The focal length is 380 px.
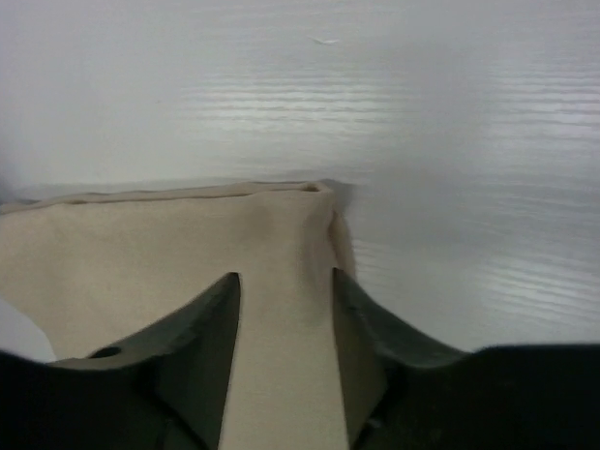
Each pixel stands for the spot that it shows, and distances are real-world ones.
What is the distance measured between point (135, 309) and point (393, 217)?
177mm

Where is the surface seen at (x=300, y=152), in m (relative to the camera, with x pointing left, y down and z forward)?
(0.000, -0.036, 0.189)

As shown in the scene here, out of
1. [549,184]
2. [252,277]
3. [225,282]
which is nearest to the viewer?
[225,282]

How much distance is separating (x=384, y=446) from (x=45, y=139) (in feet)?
0.916

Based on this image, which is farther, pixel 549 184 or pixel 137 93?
pixel 137 93

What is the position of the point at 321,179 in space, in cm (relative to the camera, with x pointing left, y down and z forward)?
(-1.1, -2.2, 18.9)

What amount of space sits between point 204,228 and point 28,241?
143 mm

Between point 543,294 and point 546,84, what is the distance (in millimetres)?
87

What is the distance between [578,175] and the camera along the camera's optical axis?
14.9cm

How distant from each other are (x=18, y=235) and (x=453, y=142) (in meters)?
0.272

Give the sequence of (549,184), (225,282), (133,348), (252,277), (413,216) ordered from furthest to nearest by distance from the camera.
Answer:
(252,277), (413,216), (549,184), (225,282), (133,348)

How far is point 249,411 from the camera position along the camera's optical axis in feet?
0.803

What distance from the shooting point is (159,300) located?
0.237 metres

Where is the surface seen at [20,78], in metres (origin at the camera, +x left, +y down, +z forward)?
(0.181, -0.094, 0.245)

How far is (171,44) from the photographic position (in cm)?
19.9

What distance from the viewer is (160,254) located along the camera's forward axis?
22.2 centimetres

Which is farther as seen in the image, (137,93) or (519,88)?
(137,93)

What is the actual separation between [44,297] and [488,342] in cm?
29.5

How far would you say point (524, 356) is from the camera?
0.033 metres

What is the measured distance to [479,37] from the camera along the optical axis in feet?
0.487

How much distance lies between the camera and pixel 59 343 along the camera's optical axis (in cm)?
29.9

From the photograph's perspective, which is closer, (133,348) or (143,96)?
(133,348)

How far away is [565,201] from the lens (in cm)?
15.3
